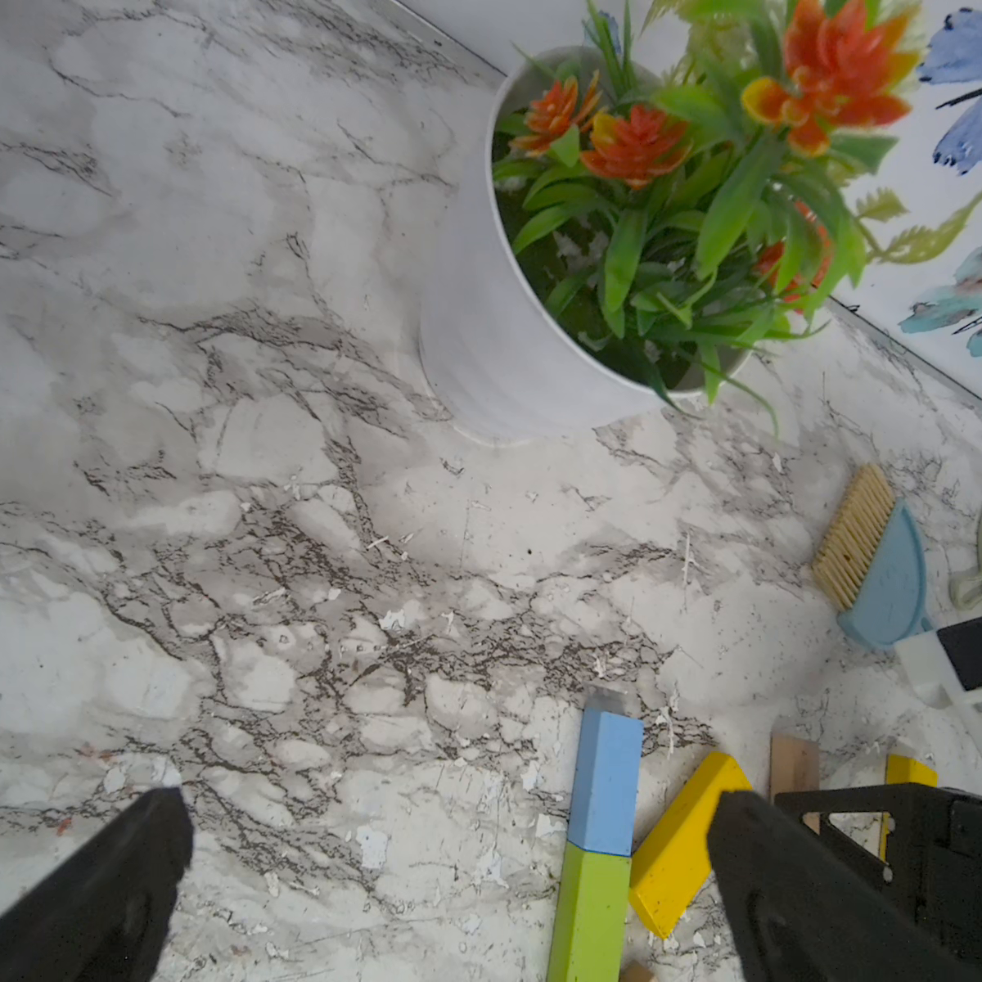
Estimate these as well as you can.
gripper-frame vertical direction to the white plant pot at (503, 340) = Up.
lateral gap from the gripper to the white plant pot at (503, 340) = Right by 2.1 centimeters.
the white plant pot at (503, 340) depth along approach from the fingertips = 13.8 centimeters.
